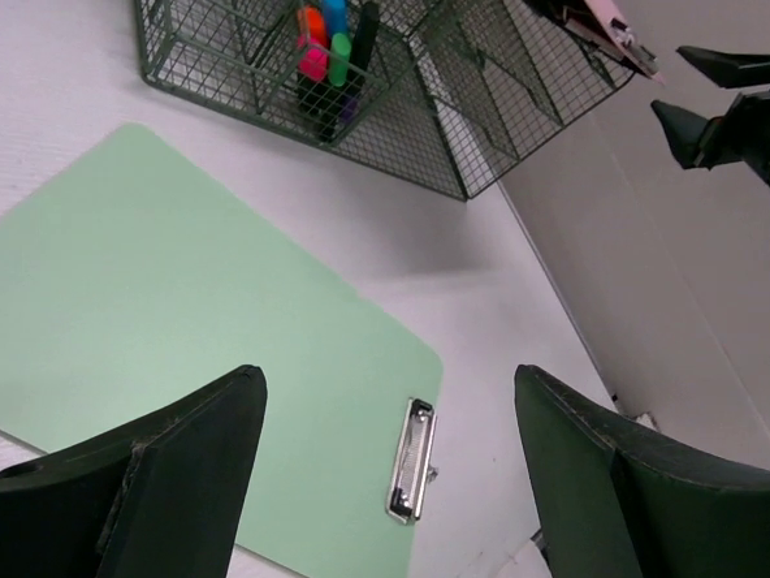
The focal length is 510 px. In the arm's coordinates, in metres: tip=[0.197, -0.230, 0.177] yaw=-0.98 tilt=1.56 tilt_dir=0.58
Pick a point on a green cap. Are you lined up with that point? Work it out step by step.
Green cap: pixel (340, 46)
Where the gripper would land if lowered vertically: (168, 514)
Error right in the picture ~ 0.002 m
Error up in the picture ~ 0.335 m
Picture right, in the arm's axes = (cos(yaw), sin(yaw)) = (cos(-0.98), sin(-0.98)) = (0.557, -0.830)
Picture up, in the arm's axes = (-sin(yaw), cos(yaw)) = (0.830, 0.557)
Move = error right * picture right + error up * picture up = 0.002 * (0.557, -0.830) + 0.335 * (0.830, 0.557) = (0.279, 0.185) m
Target = tip + move = (0.197, -0.230) + (0.279, 0.185) = (0.476, -0.045) m
Distance to move = sqrt(0.279**2 + 0.185**2) = 0.335 m
Lined up (within 0.02 m)? 0.335 >= 0.02, so no
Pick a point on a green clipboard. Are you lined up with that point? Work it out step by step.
Green clipboard: pixel (139, 283)
Where the gripper would land if lowered vertically: (168, 514)
Error right in the picture ~ -0.052 m
Error up in the picture ~ 0.119 m
Picture right, in the arm's axes = (cos(yaw), sin(yaw)) = (cos(-0.98), sin(-0.98)) = (0.557, -0.830)
Picture up, in the arm's axes = (-sin(yaw), cos(yaw)) = (0.830, 0.557)
Move = error right * picture right + error up * picture up = -0.052 * (0.557, -0.830) + 0.119 * (0.830, 0.557) = (0.070, 0.109) m
Target = tip + move = (0.197, -0.230) + (0.070, 0.109) = (0.267, -0.121) m
Distance to move = sqrt(0.070**2 + 0.109**2) = 0.130 m
Lined up (within 0.02 m)? 0.130 >= 0.02, so no
